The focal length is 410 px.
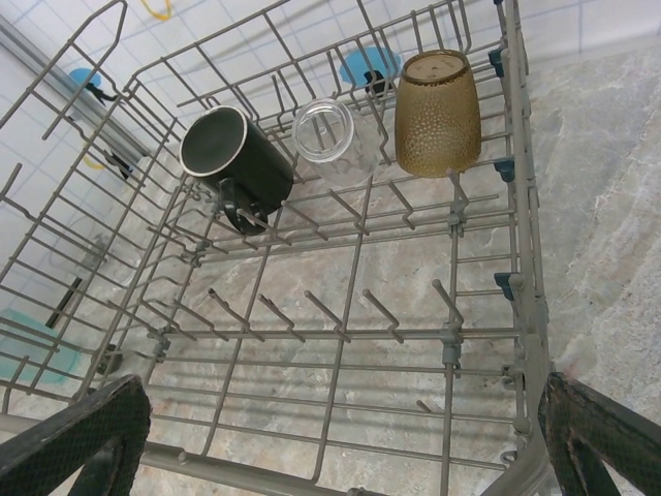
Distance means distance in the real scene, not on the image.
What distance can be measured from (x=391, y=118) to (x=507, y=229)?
0.736 ft

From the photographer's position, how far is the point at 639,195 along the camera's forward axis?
1.025 feet

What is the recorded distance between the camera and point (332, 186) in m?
0.481

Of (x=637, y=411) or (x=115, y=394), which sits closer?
(x=115, y=394)

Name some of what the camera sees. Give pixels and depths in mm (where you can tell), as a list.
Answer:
- mug (233, 160): 373 mm
- rack (516, 257)

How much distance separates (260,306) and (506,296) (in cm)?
28.6

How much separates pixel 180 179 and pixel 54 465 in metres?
0.607

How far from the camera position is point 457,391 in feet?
0.973

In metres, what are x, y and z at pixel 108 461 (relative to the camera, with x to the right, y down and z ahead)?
(-0.047, 0.044, 0.082)

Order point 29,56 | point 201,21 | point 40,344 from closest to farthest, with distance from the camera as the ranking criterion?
point 40,344, point 201,21, point 29,56

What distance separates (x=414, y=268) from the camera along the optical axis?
1.222 ft

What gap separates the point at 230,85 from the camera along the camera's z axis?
57.5cm

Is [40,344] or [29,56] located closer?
[40,344]

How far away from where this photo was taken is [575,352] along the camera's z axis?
275 millimetres

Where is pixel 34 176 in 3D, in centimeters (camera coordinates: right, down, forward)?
(-53.9, -13.0, 71.8)

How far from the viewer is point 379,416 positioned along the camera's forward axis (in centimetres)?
31.3

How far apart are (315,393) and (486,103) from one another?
1.120 ft

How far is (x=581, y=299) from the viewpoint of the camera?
29.1cm
